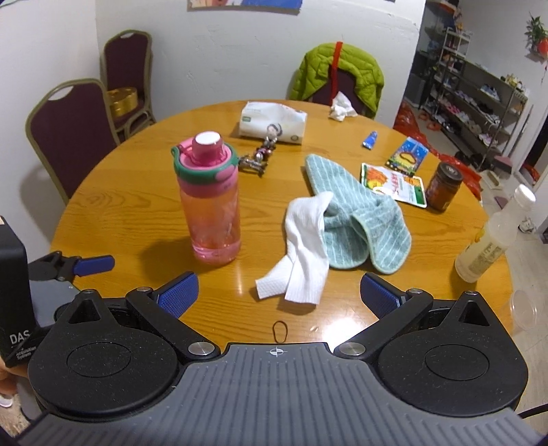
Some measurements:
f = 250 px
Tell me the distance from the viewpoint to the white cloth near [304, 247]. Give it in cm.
38.2
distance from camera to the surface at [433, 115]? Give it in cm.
277.8
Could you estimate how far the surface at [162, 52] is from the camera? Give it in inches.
52.9
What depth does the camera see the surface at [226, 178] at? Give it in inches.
10.8
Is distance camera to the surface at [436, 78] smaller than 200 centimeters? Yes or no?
no
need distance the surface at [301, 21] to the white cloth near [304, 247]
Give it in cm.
158.0
